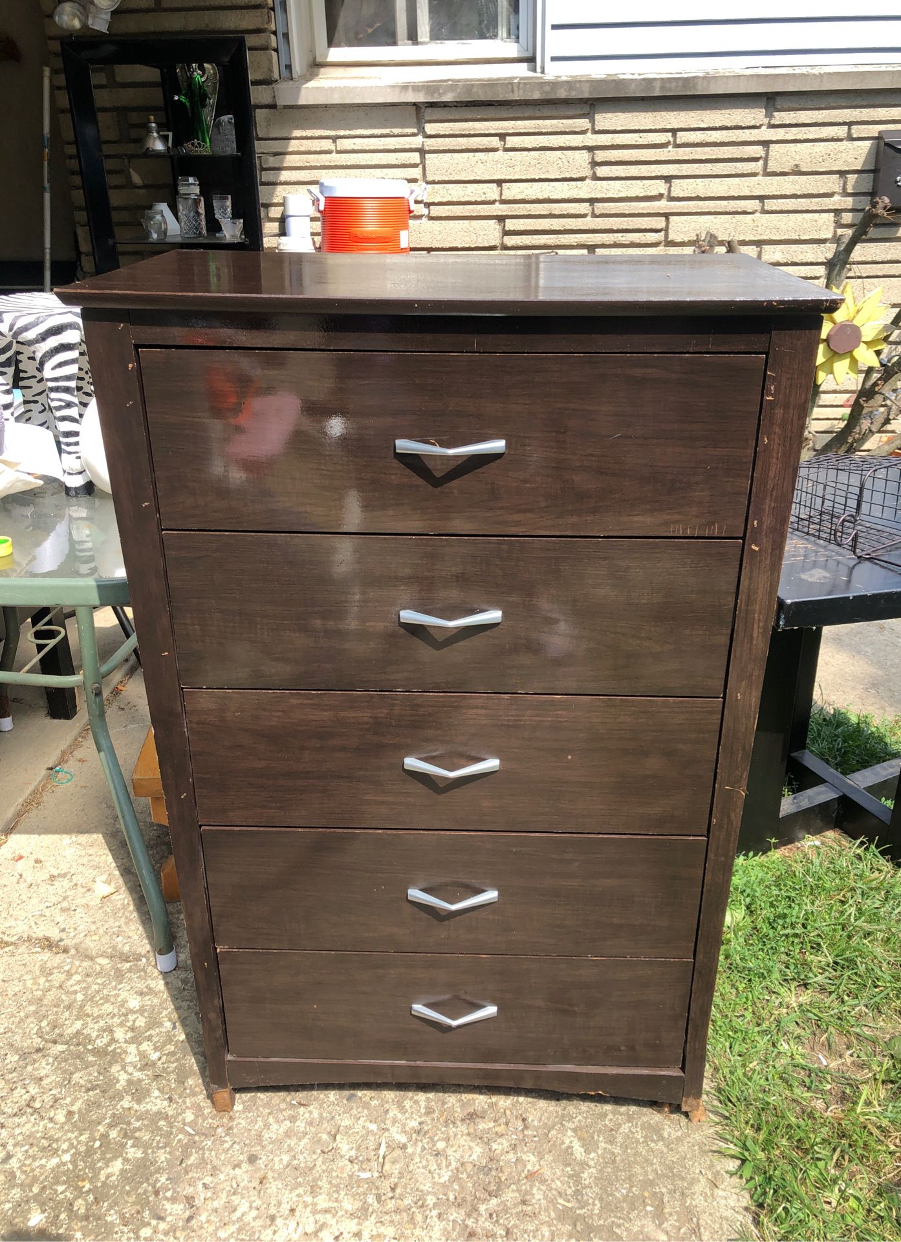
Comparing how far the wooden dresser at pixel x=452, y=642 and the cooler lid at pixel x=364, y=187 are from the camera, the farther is the cooler lid.
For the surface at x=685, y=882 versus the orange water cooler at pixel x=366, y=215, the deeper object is the orange water cooler at pixel x=366, y=215.
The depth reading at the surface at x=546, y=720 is 199 centimetres.
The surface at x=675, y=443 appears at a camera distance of 181 centimetres.
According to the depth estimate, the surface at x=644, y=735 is 200 centimetres from the camera.
